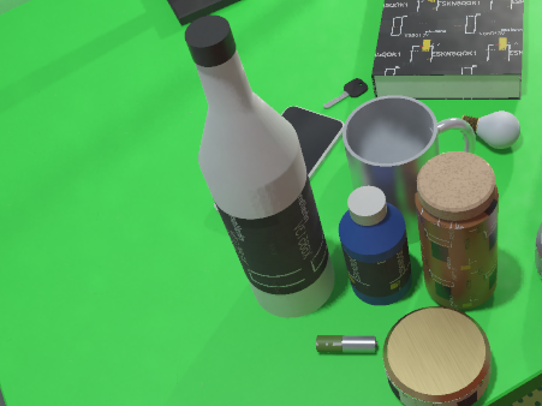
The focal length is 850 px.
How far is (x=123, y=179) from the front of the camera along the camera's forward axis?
2.936ft

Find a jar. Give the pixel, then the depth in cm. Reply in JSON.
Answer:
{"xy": [458, 228], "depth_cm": 62.2}

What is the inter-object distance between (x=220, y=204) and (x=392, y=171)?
14.8cm

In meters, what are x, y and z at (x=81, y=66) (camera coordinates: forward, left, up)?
(1.022, 0.227, 0.163)

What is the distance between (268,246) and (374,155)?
17.4 centimetres

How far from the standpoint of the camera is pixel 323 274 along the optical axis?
72.8cm

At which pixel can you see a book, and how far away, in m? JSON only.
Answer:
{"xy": [453, 21], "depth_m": 0.886}

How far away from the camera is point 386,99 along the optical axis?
73.1 centimetres

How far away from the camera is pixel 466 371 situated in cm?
64.7

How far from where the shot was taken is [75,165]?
92.2cm

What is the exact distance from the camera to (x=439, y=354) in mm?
661

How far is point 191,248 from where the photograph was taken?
32.32 inches

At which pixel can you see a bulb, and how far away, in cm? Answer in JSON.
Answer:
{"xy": [496, 129], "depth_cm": 79.1}

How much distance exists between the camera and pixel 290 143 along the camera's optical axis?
2.010 feet

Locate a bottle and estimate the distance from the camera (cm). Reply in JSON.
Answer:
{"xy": [258, 180], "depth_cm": 60.3}

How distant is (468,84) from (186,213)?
12.24 inches

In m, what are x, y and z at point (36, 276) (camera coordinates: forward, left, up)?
(0.839, 0.231, -0.073)
